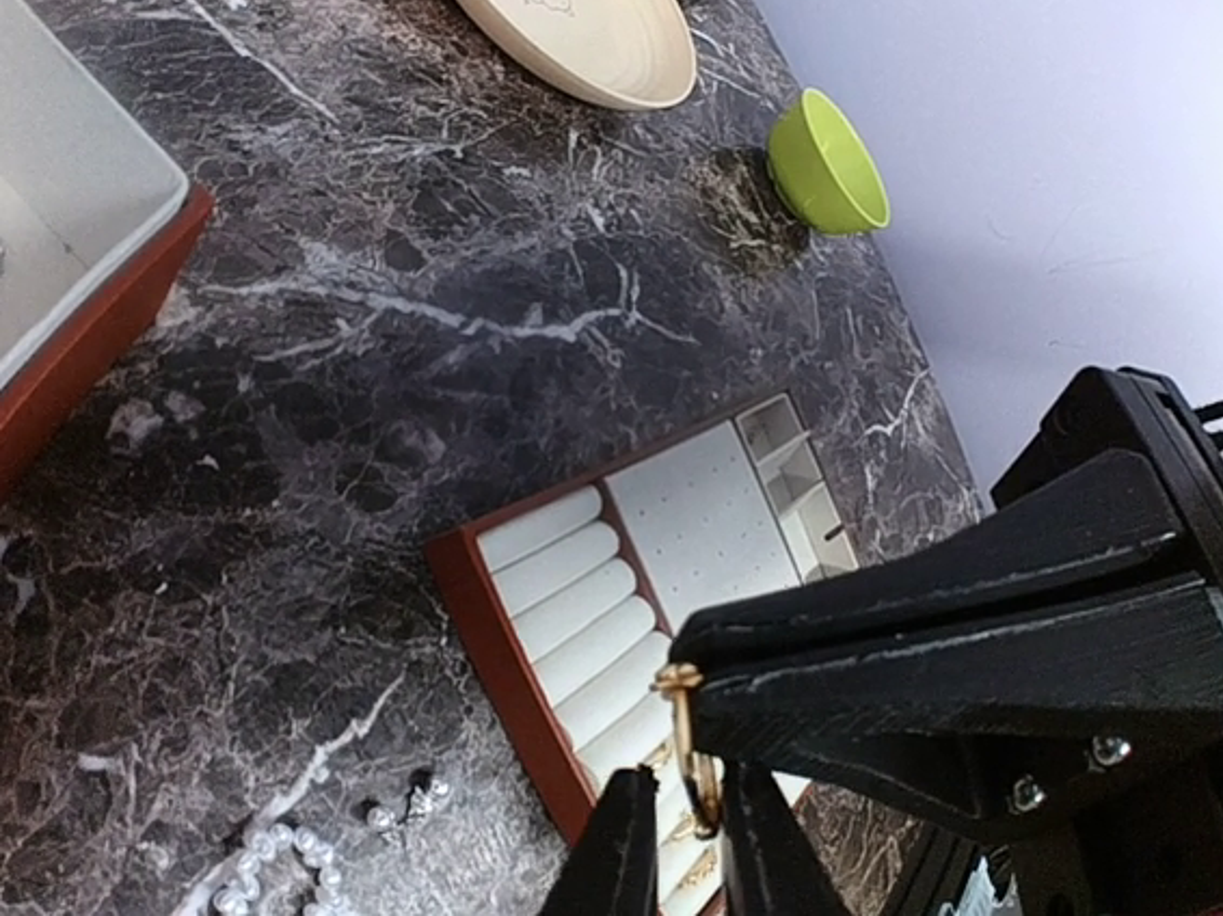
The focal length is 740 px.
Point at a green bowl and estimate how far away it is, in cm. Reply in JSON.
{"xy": [824, 171], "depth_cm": 45.8}
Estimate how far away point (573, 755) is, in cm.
19.3
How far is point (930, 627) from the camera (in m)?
0.094
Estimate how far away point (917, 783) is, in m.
0.109
